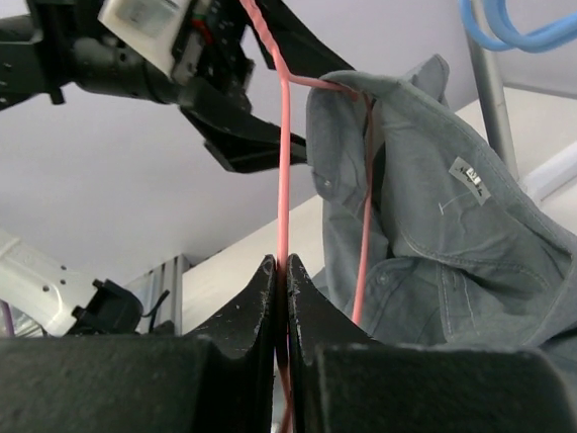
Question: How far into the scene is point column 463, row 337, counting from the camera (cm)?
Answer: 30.3 centimetres

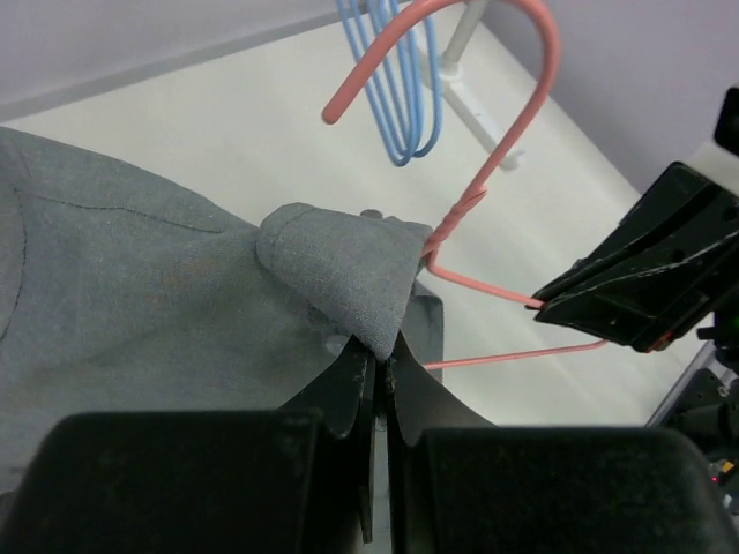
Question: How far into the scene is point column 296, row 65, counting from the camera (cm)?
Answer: 61.8 centimetres

